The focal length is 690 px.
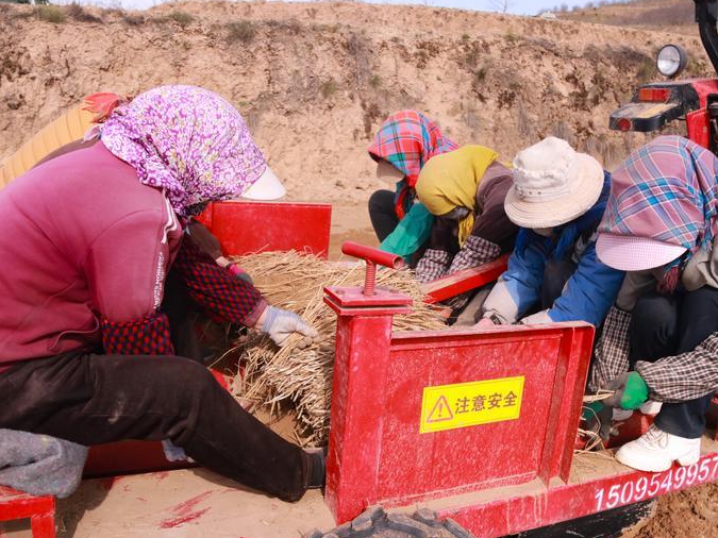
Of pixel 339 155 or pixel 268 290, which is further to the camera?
pixel 339 155

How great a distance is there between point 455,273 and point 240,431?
1645 millimetres

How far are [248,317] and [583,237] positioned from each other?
1370 millimetres

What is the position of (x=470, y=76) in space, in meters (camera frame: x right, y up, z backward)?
(2.00, 3.46, -12.37)

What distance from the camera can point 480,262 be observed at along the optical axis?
335 cm

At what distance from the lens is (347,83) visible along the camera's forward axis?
1129cm

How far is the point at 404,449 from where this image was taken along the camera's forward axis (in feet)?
5.97

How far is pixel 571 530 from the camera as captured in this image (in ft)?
7.30

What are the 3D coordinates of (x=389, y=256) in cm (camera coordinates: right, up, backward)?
(7, 3, -166)

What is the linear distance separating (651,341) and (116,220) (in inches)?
67.8

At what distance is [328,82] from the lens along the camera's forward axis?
11.1 meters

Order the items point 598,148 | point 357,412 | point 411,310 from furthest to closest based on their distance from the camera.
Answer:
1. point 598,148
2. point 411,310
3. point 357,412

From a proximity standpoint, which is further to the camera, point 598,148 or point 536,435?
point 598,148

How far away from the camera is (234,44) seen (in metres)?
10.8

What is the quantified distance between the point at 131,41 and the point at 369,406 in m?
9.86

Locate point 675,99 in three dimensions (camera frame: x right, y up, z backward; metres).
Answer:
(2.23, 1.19, -4.81)

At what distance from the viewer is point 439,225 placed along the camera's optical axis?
12.6ft

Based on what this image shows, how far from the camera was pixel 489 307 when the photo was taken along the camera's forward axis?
9.53 feet

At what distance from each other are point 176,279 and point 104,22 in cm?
907

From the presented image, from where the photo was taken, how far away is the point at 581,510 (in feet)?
6.80

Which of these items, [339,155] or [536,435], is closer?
[536,435]

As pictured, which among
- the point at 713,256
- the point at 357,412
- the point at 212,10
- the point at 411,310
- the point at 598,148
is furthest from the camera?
the point at 212,10

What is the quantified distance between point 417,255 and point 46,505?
286 centimetres
